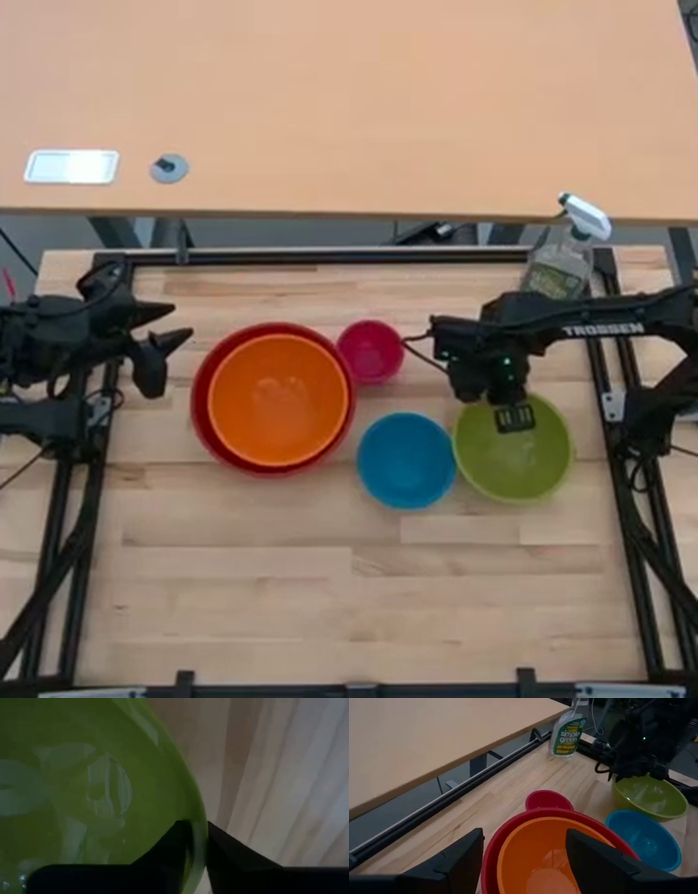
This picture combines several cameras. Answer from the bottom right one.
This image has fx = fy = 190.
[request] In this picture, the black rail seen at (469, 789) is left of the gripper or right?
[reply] left
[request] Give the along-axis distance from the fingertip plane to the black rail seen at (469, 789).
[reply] 40.9 centimetres
